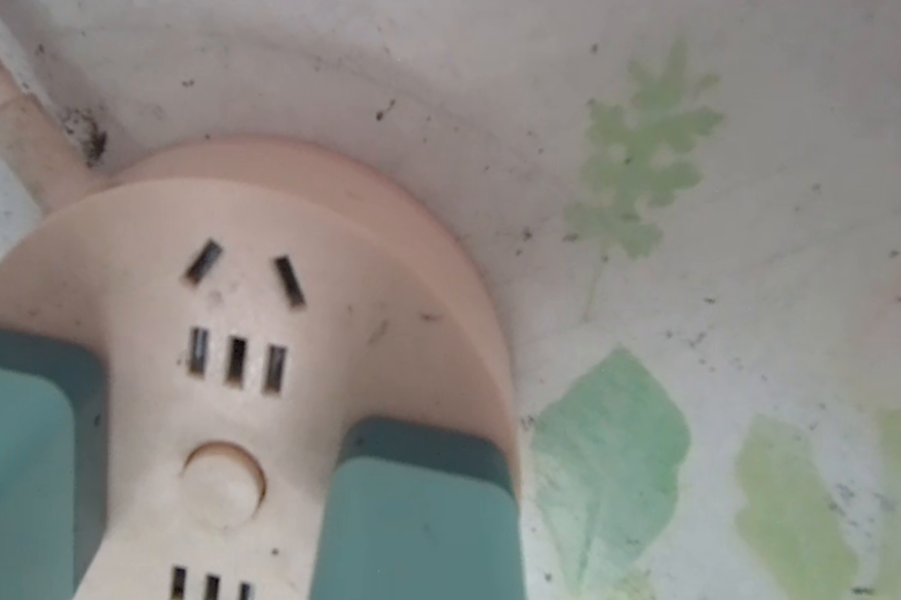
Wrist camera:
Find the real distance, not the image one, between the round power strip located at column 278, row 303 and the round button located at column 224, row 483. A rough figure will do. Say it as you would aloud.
Three centimetres.
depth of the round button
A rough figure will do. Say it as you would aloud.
Eleven centimetres.
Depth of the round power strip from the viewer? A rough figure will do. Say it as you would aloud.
Eleven centimetres.
